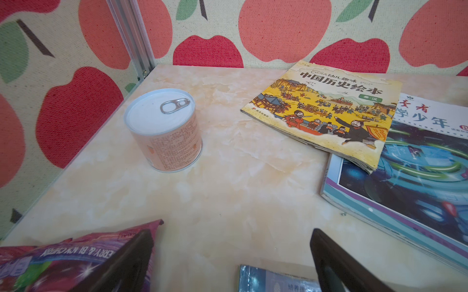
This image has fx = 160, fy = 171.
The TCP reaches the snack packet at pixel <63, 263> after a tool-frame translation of 11.9 centimetres to the left, 3.6 centimetres down and 0.5 centimetres forward.
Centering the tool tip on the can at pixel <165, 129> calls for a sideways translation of 6.4 centimetres to the left.
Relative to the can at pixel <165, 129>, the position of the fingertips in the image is lower.
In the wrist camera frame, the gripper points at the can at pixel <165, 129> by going up.
